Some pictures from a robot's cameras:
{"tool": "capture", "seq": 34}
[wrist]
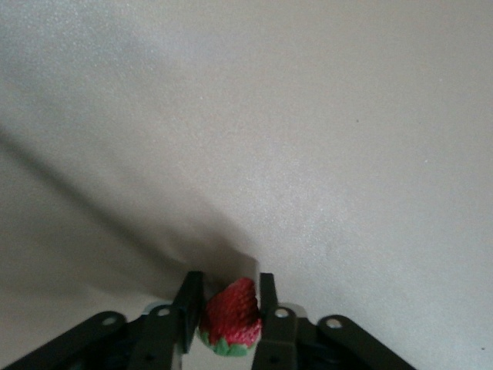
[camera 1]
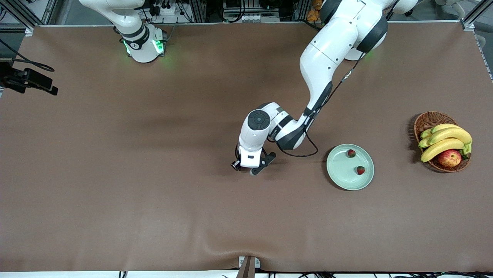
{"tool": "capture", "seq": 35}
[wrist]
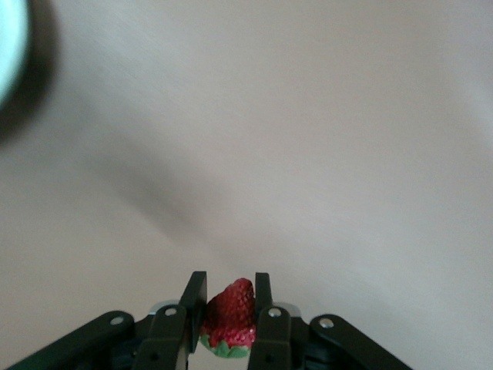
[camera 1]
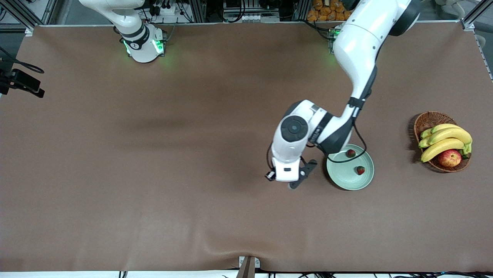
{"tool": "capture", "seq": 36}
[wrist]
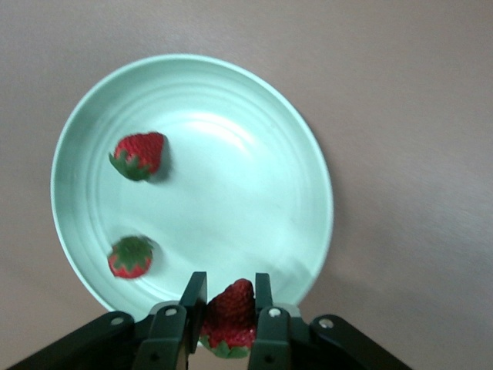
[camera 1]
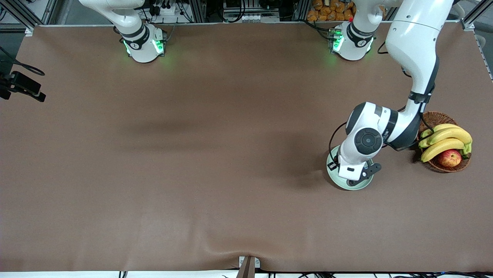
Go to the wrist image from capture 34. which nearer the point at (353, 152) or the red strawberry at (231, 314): The red strawberry at (231, 314)
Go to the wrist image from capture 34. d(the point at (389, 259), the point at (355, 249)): 25 mm
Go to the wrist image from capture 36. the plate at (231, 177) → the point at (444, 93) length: 147 mm
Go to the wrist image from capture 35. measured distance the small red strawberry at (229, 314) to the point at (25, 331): 230 mm
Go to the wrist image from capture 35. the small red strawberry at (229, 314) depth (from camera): 138 mm
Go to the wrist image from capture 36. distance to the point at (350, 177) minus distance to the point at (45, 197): -45 mm
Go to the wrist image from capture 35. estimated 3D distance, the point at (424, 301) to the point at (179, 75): 302 mm
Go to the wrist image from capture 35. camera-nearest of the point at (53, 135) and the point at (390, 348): The point at (53, 135)
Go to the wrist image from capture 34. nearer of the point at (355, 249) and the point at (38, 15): The point at (38, 15)
